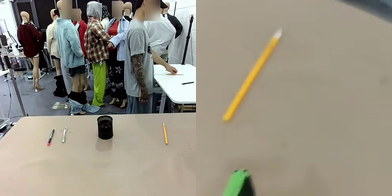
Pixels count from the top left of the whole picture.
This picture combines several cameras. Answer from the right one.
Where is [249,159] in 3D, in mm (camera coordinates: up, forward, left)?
(-93, 429, 69)

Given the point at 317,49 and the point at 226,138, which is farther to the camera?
the point at 317,49

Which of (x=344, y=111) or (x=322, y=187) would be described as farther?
(x=344, y=111)

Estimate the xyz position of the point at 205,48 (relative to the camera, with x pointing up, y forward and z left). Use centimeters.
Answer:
(8.3, 46.0, 14.9)

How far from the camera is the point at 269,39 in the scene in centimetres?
48.9

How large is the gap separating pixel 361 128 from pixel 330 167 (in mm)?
89

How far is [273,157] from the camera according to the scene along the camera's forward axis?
43.8 centimetres

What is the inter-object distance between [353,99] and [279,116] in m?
0.136

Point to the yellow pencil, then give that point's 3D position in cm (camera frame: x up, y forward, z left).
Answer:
[250,77], at (3.3, 46.2, 7.1)

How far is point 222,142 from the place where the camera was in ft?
1.400

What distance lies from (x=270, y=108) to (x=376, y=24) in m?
0.281

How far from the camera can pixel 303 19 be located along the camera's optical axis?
20.31 inches

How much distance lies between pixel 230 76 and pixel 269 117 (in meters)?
0.092

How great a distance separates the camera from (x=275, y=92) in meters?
0.466

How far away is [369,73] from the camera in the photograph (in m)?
0.516

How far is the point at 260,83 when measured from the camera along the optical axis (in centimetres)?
46.5

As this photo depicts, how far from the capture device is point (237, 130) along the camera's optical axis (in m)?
0.437
